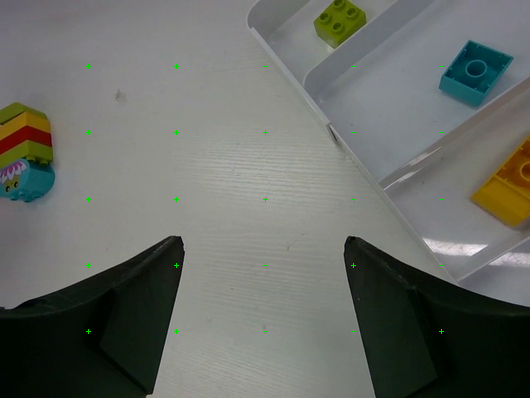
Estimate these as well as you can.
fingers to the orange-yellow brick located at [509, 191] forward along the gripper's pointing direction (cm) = 5.8
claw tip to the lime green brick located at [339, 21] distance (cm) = 21.5
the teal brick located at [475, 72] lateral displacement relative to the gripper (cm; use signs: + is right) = 15.3
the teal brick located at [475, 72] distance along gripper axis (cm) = 14.0
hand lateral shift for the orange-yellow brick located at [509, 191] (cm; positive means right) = 15.9
